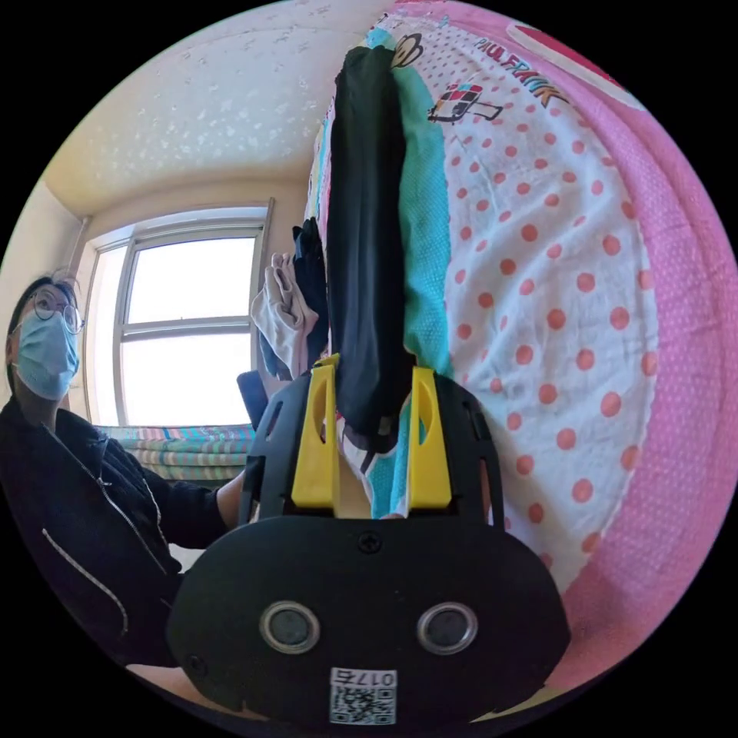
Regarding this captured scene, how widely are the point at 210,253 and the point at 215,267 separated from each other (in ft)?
0.445

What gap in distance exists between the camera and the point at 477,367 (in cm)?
9.2

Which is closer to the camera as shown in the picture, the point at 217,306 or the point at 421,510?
the point at 421,510

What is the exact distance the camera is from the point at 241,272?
1.281 m

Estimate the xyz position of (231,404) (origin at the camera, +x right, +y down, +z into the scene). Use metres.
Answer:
(-0.957, 0.184, 1.305)

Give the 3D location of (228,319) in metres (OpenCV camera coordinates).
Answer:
(-0.958, -0.397, 1.245)

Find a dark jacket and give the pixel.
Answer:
(84, 507)

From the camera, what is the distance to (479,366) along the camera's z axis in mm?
91

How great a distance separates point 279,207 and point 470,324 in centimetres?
173.7

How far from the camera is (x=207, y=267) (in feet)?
3.876

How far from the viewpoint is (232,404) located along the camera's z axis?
4.288 ft

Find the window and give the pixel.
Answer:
(185, 330)

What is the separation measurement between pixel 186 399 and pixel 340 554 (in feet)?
5.604

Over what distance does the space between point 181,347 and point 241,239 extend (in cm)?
90.3

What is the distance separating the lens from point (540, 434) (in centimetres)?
6.5

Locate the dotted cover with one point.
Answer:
(538,292)

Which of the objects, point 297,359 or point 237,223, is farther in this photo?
point 237,223

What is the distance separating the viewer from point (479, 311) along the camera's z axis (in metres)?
0.087

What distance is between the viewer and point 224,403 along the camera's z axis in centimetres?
128.5

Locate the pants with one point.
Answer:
(366, 254)

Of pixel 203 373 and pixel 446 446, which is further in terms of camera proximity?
pixel 203 373
